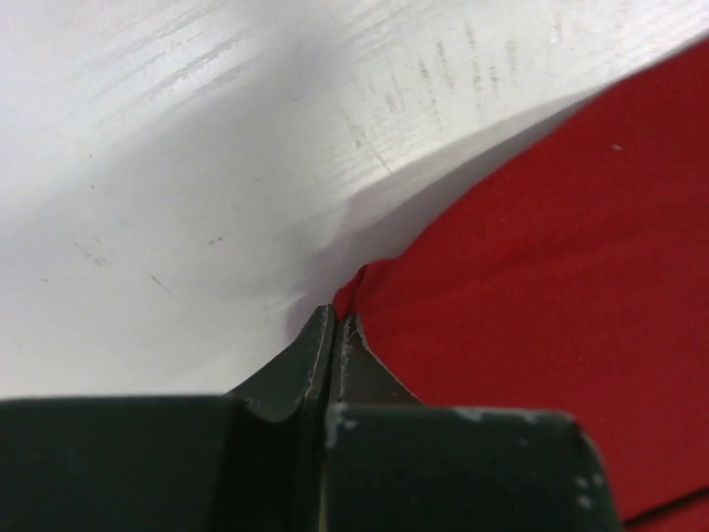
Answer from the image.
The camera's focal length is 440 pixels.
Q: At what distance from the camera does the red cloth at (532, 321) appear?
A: It's about 17.5 centimeters away.
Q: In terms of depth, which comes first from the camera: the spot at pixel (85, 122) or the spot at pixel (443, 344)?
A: The nearer one is the spot at pixel (85, 122).
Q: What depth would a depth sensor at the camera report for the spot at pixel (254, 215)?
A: About 14.7 centimeters.
